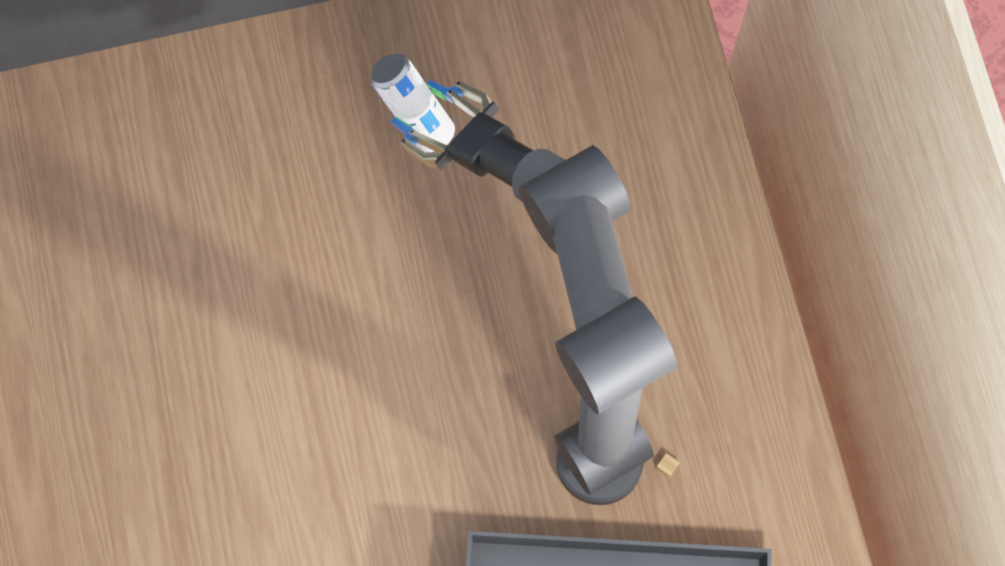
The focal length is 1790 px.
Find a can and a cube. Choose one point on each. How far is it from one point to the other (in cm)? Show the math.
Can: at (410, 98), depth ≈ 214.3 cm
Cube: at (667, 465), depth ≈ 232.0 cm
Difference across the image ≈ 56.0 cm
Depth difference = 232.0 − 214.3 = 17.7 cm
Total distance = √(difference across the image² + depth difference²) = √(56.0² + 17.7²) = 58.7 cm
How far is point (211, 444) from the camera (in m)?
2.35
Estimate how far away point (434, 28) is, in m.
2.51
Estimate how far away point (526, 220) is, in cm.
243.2
